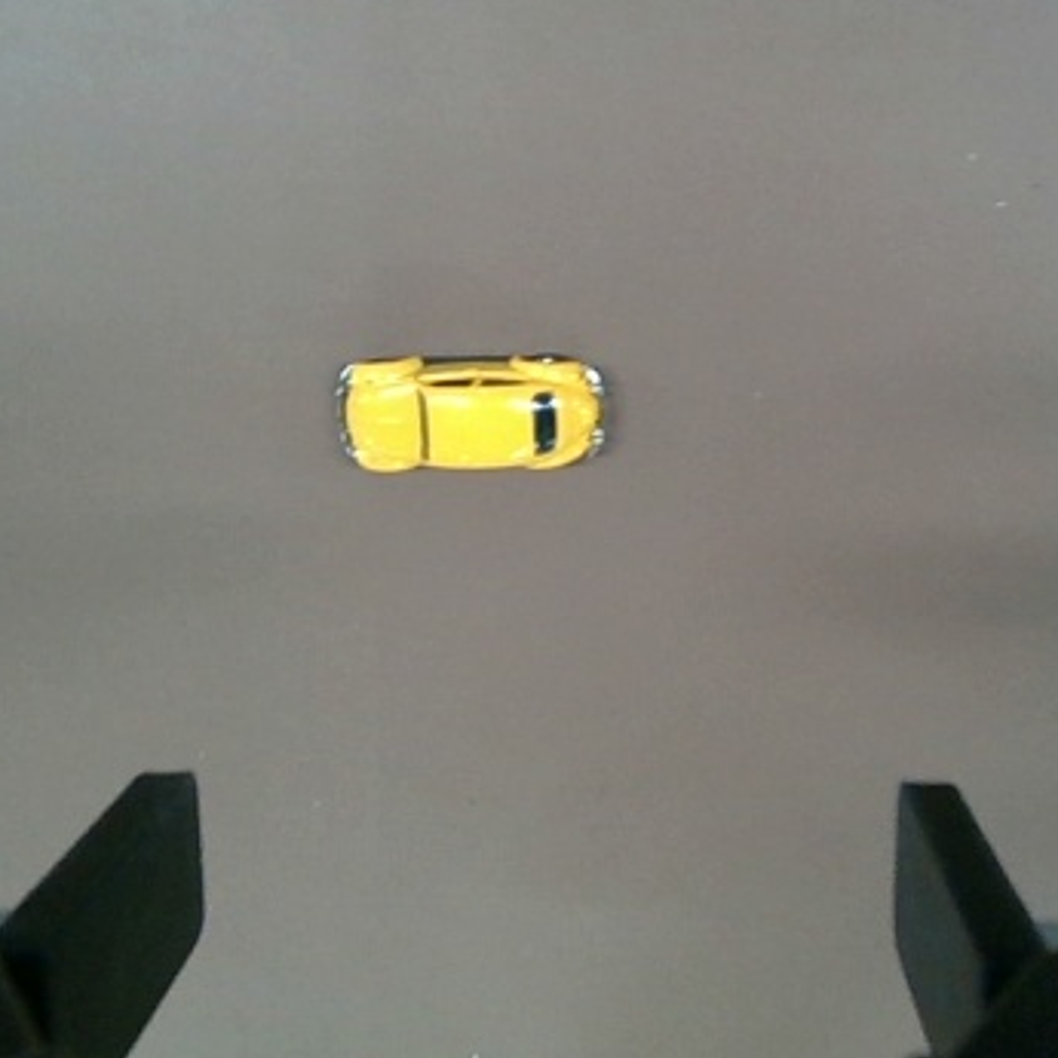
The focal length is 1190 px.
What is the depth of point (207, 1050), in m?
0.582
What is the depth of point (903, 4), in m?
0.474
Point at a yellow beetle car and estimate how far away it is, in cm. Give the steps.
Position in the image: (415, 409)
Edges: (338, 414), (605, 414)
Apparent size = 605 − 338 = 267 px
Actual size ≈ 11.0 cm
Distance = focal length × actual size / apparent size = 1190 × 11.0 / 267 = 49.0 cm
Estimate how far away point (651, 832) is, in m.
0.550
